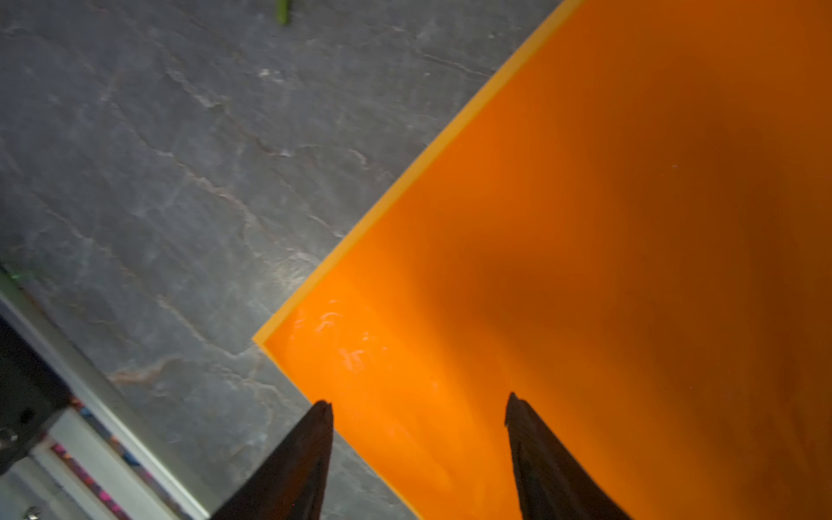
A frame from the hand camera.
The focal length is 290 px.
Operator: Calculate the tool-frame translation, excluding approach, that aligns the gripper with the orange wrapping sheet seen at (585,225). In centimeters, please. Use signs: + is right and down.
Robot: (9, -3)
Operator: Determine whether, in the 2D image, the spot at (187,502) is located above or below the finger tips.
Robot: below
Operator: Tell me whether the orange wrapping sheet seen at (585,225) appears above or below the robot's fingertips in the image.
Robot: above
